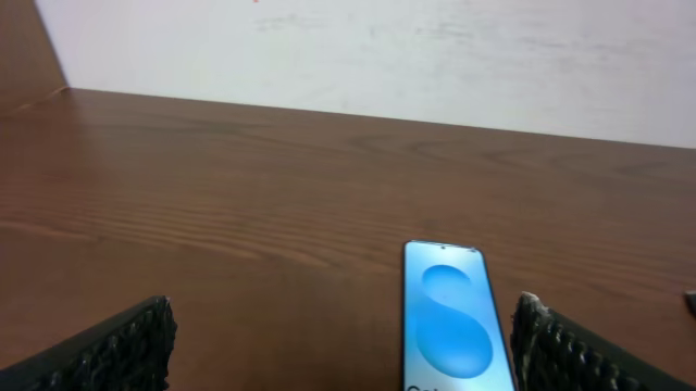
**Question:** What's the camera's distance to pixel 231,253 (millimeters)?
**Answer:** 321 mm

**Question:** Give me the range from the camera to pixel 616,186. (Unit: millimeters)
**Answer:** 463 mm

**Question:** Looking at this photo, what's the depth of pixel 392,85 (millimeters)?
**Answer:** 564 mm

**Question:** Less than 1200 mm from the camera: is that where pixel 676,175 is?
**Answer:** Yes

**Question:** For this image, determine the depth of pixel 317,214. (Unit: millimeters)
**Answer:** 375 mm

